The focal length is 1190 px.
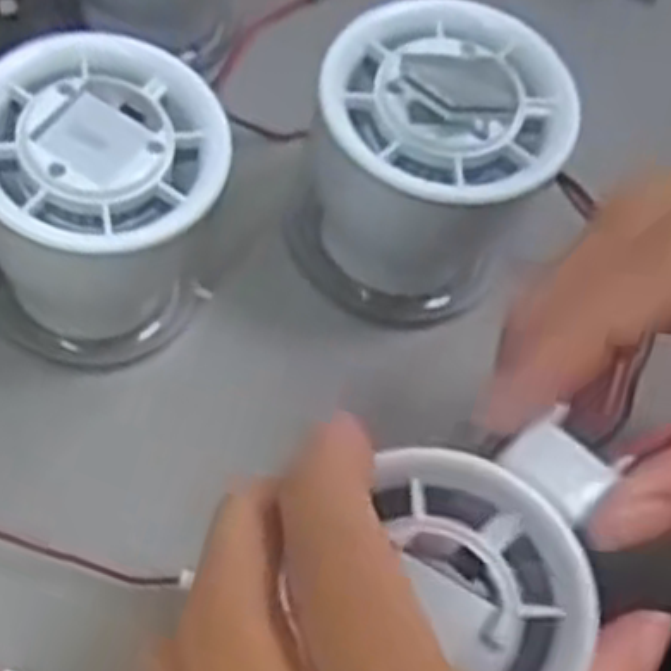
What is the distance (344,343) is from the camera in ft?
1.017

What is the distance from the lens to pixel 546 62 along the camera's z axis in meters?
0.297

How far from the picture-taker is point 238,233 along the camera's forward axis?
320 millimetres

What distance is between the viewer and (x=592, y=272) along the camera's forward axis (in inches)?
8.99

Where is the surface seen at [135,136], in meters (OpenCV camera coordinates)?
(-0.044, -0.043, 0.264)

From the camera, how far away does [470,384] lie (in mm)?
313

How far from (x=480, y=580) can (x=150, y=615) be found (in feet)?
0.264

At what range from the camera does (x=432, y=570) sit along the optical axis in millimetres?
213

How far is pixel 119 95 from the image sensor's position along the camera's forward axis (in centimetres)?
27.0

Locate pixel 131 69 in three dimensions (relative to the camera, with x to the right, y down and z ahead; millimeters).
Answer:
(-46, -59, 274)

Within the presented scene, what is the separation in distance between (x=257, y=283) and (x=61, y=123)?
7.4 cm

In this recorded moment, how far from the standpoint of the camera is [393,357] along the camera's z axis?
1.022 ft

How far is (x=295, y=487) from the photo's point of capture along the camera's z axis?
20.8cm

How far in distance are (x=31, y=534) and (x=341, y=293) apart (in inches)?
4.01

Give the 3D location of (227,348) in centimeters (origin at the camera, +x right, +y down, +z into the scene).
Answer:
(-2.7, 0.3, 30.1)

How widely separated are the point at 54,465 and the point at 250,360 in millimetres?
57

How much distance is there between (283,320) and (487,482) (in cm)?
10.9
